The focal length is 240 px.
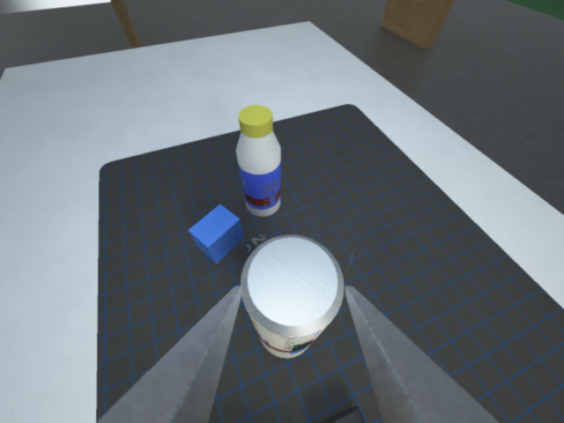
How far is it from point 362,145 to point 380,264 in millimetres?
198

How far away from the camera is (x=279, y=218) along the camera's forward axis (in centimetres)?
30.1

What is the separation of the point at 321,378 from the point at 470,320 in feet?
0.514

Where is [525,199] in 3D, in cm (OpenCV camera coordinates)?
(32.4, -1.6, 32.3)

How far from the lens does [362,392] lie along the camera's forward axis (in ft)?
0.668

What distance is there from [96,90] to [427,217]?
609 millimetres

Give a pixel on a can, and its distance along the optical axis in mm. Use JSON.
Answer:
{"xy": [291, 293], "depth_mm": 117}

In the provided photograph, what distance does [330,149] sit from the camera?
1.232 ft

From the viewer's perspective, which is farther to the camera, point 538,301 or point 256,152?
point 538,301

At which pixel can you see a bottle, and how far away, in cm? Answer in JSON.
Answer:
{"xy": [259, 160], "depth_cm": 22.9}

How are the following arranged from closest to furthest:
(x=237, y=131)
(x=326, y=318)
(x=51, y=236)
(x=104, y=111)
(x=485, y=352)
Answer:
1. (x=326, y=318)
2. (x=485, y=352)
3. (x=51, y=236)
4. (x=237, y=131)
5. (x=104, y=111)

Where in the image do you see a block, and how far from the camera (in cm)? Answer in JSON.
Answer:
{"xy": [218, 233], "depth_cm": 24.4}

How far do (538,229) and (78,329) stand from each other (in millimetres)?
517

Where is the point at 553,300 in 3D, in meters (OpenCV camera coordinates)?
(0.277, 0.091, 0.248)

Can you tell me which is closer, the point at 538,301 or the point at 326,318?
the point at 326,318

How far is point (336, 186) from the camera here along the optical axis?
0.333m

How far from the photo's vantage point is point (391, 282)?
0.257m

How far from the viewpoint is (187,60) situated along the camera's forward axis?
0.538 meters

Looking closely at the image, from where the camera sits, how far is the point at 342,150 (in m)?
0.375

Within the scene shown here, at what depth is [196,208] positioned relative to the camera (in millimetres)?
309
